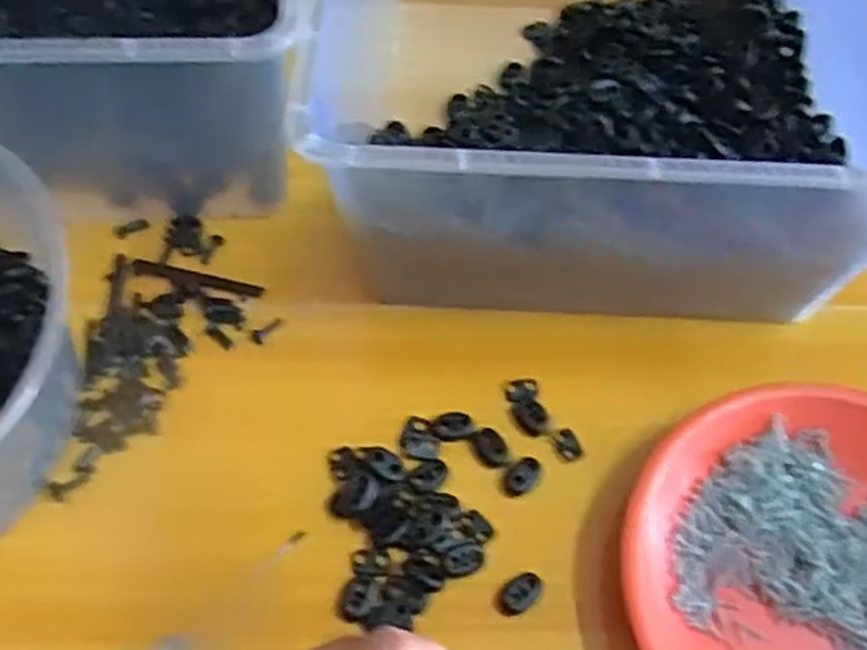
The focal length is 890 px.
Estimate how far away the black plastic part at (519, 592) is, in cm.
40.5
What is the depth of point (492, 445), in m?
0.439
